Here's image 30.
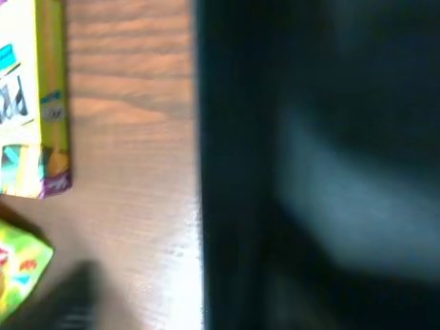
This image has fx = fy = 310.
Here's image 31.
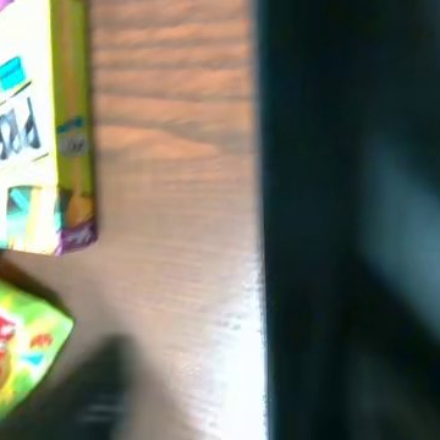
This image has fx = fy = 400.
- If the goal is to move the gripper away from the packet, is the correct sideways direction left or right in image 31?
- Right.
